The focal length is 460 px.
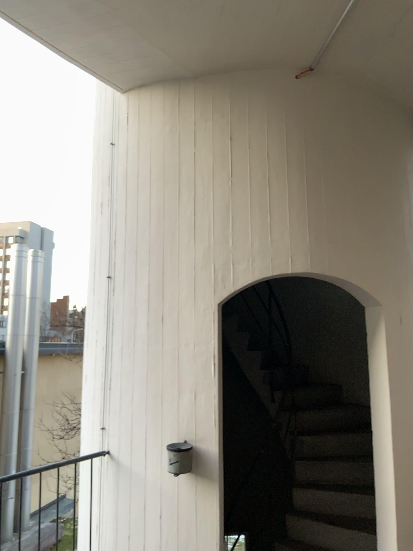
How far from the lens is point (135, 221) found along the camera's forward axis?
3.24m

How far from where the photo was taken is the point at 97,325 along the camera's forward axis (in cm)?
344

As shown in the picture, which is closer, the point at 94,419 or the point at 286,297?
the point at 94,419

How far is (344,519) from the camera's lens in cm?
366

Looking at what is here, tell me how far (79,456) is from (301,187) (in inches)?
88.5

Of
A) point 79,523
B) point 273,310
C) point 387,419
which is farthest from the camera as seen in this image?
point 273,310

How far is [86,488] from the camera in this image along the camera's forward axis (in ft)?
10.4

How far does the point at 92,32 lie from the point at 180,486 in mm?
2753

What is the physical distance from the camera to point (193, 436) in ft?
9.12

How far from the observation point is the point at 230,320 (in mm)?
4648

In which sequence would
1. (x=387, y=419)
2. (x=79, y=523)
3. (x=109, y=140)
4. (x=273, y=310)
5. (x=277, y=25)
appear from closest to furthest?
(x=277, y=25) → (x=387, y=419) → (x=79, y=523) → (x=109, y=140) → (x=273, y=310)

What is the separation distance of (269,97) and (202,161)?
0.61 m

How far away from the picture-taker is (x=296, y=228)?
292cm

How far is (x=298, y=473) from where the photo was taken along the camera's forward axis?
4035 mm

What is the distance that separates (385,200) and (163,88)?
174cm

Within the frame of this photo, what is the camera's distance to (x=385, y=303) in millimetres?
3029

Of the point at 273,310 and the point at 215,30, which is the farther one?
the point at 273,310

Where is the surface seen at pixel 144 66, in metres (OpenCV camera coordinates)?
(-0.41, -1.35, 3.07)

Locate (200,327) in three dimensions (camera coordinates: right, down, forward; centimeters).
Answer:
(-3, 36, 288)

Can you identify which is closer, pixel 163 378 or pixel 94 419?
pixel 163 378

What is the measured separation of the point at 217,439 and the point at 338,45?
2485 mm

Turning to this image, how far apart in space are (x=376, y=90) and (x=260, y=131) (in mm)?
986

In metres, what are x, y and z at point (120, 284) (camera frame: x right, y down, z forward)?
(-0.60, 0.10, 3.27)
